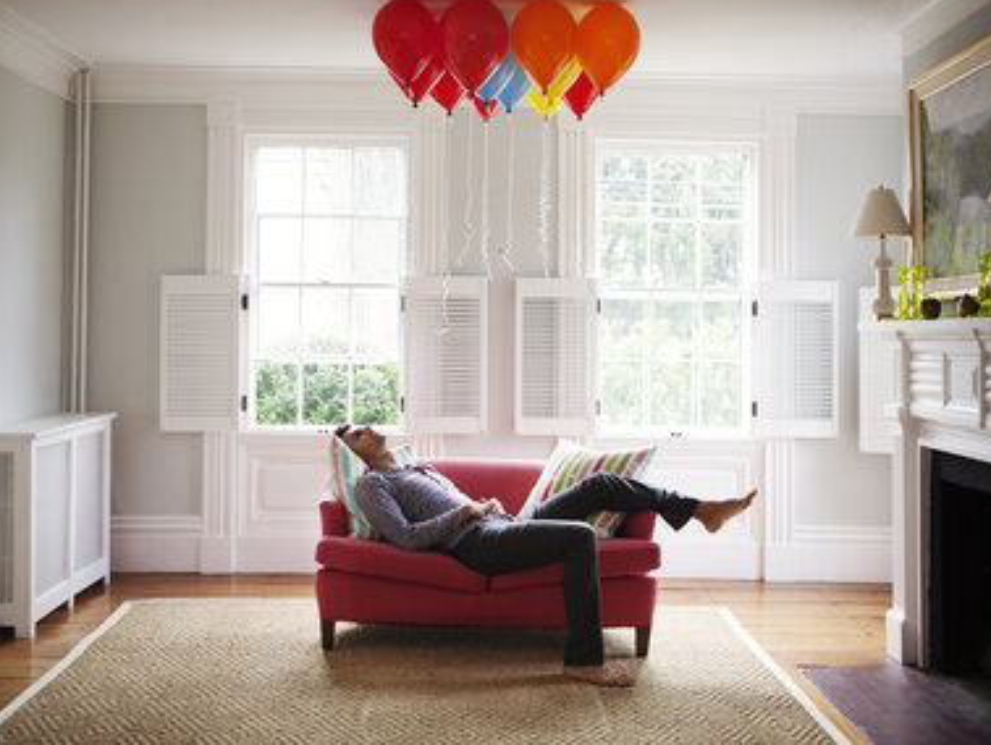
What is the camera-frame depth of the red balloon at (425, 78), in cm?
388.7
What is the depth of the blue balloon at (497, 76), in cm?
394.9
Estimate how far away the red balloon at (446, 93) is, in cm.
416.4
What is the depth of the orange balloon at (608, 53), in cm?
380.1
